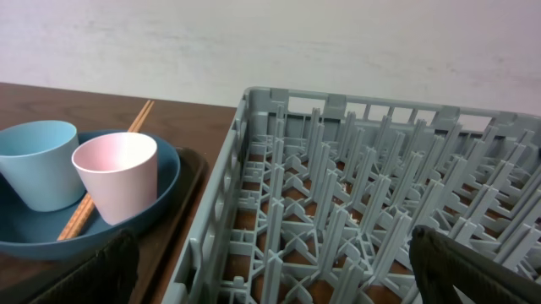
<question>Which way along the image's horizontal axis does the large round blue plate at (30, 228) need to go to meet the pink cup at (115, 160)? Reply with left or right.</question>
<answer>right</answer>
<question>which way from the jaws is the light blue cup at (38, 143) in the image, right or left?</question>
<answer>left</answer>
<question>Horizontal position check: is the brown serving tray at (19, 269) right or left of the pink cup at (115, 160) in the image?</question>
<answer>left</answer>
